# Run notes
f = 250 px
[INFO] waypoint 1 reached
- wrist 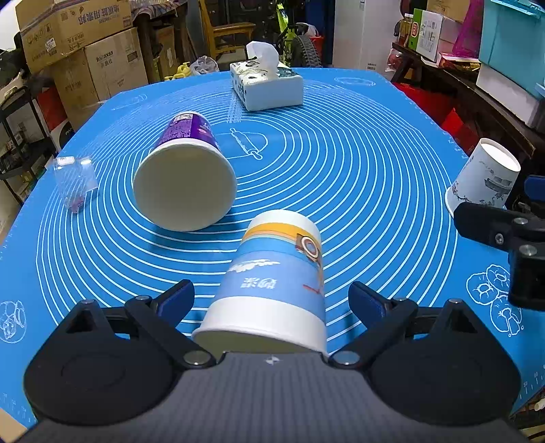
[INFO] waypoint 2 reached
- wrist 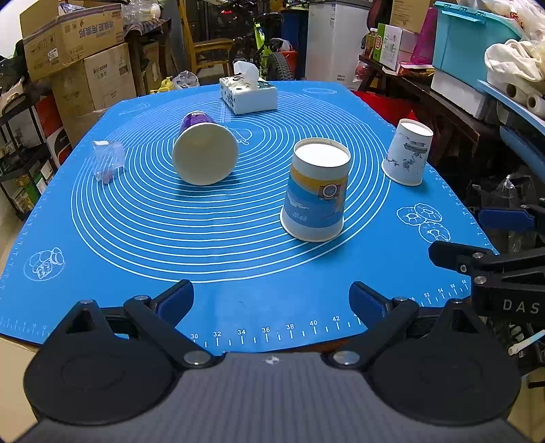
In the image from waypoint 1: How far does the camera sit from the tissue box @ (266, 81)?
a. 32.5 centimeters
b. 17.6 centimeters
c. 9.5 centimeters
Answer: a
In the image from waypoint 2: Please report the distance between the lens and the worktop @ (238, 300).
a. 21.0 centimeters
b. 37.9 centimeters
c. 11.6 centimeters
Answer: a
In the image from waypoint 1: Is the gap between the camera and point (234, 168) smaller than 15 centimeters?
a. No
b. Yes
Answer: a
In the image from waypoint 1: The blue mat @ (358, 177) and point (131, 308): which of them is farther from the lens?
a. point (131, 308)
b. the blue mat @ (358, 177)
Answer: b
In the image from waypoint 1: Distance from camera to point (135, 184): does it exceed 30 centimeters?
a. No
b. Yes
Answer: a
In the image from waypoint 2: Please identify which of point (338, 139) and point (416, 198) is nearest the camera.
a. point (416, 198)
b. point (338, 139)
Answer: a
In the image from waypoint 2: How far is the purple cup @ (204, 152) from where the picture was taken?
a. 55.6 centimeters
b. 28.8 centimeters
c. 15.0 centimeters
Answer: b
